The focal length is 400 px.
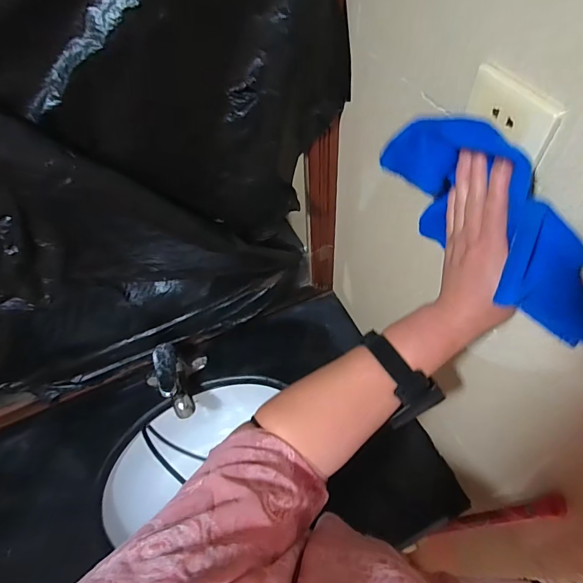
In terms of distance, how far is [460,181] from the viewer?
37.1 centimetres

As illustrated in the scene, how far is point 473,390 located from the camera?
0.546m

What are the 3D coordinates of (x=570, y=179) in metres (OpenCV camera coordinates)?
(0.212, -0.085, 0.297)

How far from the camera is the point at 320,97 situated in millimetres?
565

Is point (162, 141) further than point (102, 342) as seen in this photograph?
No

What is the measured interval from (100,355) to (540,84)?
78.4 cm

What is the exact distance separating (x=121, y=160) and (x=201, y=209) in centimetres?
12.8

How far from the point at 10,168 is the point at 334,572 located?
0.480 m

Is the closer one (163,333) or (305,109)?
(305,109)

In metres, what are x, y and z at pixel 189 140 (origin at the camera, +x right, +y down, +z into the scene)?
(-0.132, -0.196, 0.526)

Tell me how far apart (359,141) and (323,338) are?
444 millimetres

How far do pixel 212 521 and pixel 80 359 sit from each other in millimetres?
606

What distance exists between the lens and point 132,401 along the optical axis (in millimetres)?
861

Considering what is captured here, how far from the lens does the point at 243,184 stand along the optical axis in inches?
23.06

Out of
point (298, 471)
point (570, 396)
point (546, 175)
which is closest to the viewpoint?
point (546, 175)

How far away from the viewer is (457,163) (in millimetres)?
371

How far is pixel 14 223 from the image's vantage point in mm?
467

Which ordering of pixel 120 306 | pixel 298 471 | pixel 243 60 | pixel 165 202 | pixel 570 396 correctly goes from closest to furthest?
pixel 298 471 → pixel 570 396 → pixel 243 60 → pixel 165 202 → pixel 120 306

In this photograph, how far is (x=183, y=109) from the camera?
498 millimetres

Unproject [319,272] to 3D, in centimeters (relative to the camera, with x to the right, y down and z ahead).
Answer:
(6.4, -4.2, 88.8)

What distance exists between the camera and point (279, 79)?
20.00 inches

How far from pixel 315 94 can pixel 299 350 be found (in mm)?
531

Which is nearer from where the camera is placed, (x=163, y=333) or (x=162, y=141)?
(x=162, y=141)
